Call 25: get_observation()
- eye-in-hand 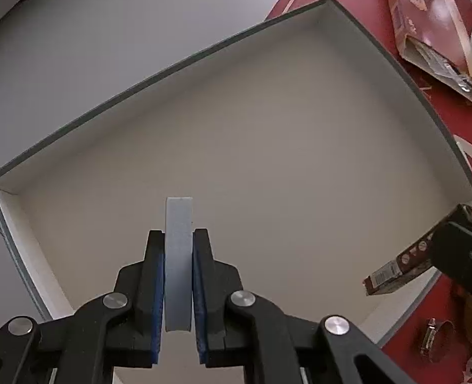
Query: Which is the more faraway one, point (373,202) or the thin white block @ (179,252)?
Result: point (373,202)
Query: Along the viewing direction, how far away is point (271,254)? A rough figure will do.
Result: 183 millimetres
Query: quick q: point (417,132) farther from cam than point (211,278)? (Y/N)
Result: Y
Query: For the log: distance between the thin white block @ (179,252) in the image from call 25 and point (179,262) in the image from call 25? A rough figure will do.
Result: 4 millimetres
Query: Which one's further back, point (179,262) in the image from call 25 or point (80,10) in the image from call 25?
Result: point (80,10) in the image from call 25
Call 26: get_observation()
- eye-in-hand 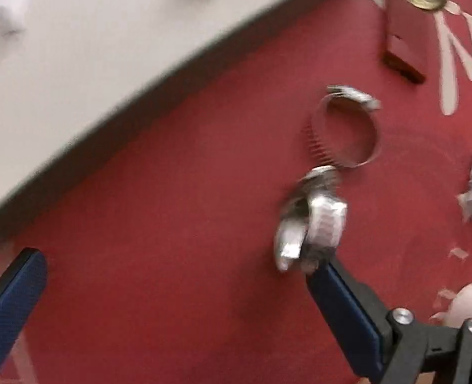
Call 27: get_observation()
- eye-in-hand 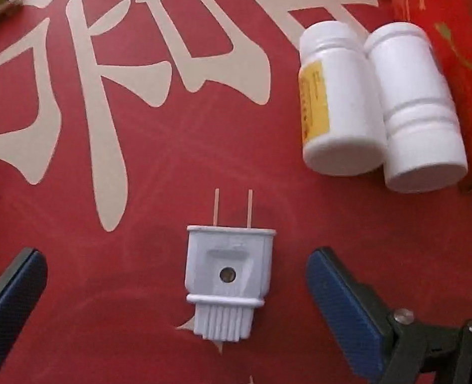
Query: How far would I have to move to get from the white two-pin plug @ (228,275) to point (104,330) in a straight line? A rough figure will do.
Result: 59 millimetres
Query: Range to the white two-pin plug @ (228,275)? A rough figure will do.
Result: 104 millimetres
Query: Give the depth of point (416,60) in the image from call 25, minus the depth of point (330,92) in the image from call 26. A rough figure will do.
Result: 104 millimetres
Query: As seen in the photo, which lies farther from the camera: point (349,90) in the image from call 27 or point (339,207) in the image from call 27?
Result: point (339,207) in the image from call 27
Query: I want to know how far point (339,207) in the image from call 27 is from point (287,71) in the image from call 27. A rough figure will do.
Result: 72 millimetres
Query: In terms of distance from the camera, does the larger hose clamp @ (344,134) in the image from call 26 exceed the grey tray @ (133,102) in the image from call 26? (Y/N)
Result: Y
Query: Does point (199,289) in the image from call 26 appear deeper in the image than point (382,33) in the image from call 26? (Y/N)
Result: N
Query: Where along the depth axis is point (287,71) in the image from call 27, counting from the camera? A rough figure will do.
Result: 147 millimetres
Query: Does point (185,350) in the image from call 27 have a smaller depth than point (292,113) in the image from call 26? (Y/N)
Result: Y
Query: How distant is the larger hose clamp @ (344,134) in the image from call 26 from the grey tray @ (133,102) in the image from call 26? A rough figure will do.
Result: 96 millimetres
